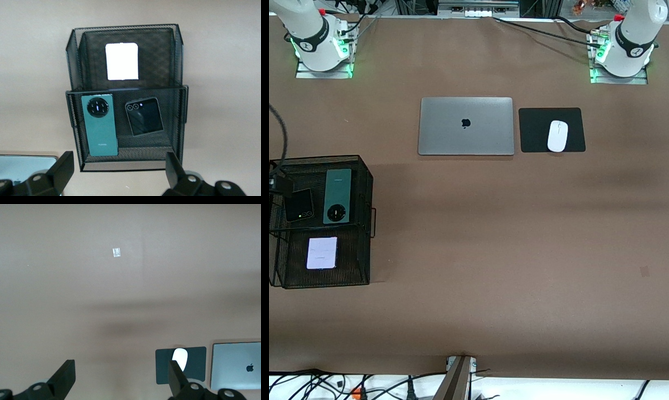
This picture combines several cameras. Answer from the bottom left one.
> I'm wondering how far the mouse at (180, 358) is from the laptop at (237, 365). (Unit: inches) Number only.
9.5
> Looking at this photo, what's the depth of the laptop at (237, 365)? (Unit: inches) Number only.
25.3
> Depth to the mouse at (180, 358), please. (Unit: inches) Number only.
24.8
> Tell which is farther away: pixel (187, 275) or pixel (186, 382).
pixel (187, 275)
